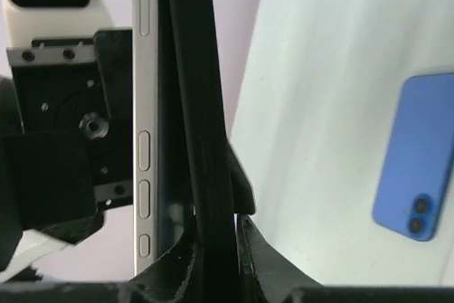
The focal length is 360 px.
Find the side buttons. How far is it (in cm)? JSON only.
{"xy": [143, 199], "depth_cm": 10.7}
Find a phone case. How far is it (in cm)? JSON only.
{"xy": [205, 123], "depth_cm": 10.0}
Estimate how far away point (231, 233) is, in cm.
10.8
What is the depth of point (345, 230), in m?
0.403
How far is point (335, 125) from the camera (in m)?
0.443
